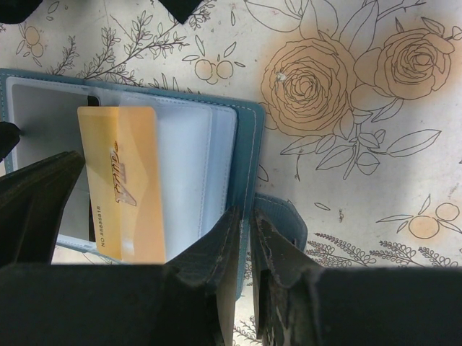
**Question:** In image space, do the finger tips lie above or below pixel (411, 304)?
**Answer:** Above.

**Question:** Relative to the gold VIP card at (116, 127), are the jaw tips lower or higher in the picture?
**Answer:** Lower.

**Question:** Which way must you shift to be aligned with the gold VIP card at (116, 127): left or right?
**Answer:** Left.

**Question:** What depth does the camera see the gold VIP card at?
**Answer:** 15.3 cm.

